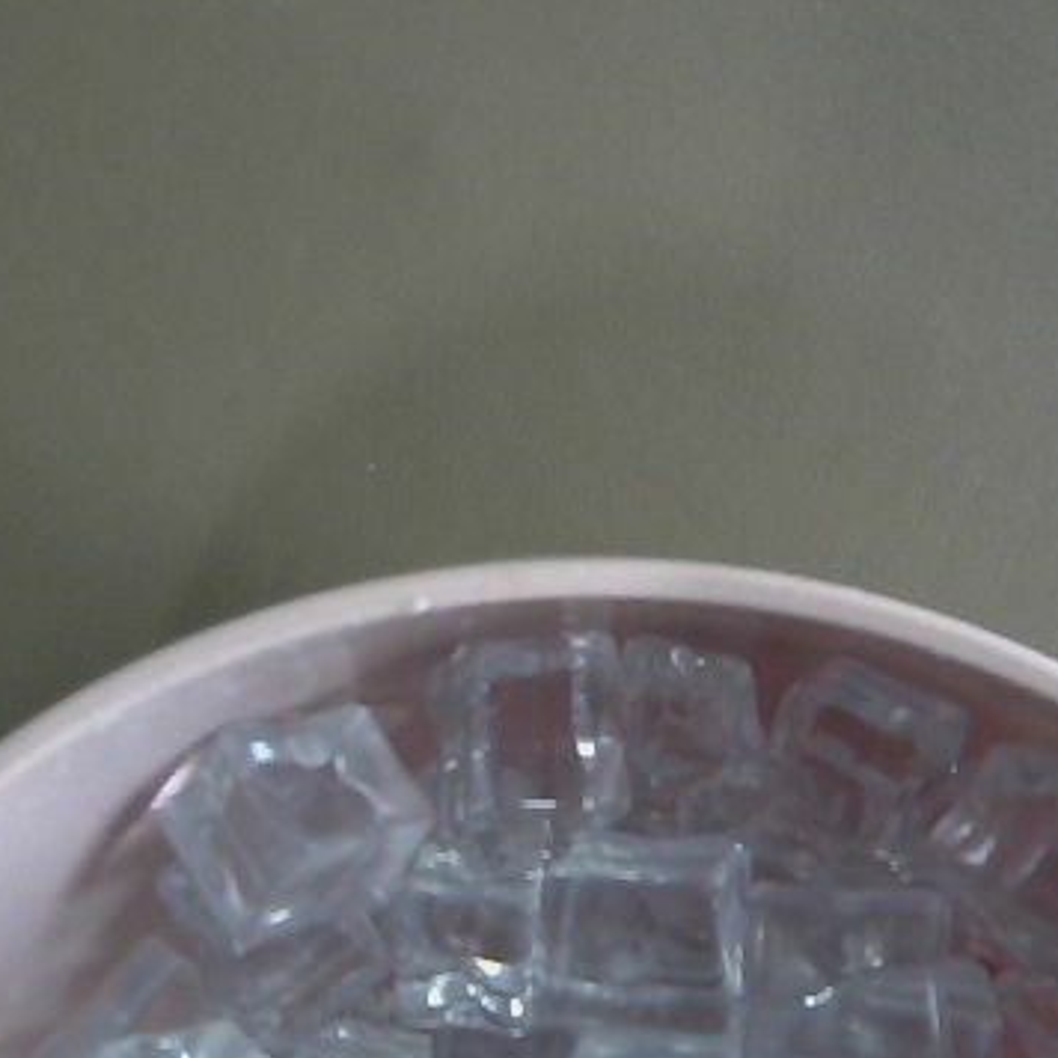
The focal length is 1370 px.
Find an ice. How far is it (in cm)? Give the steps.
Position in the image: (295, 821)
Edge pixels: (190, 876), (395, 763)
Size in the image = sqrt((395 - 190)^2 + (876 - 763)^2) = 234 px
Actual size: about 2.9 cm
Depth = focal length * actual size / size in the image = 1370 * 2.9 / 234 = 17.0 cm
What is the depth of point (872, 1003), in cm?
16.9
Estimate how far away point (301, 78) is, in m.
0.227
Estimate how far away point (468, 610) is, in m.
0.133
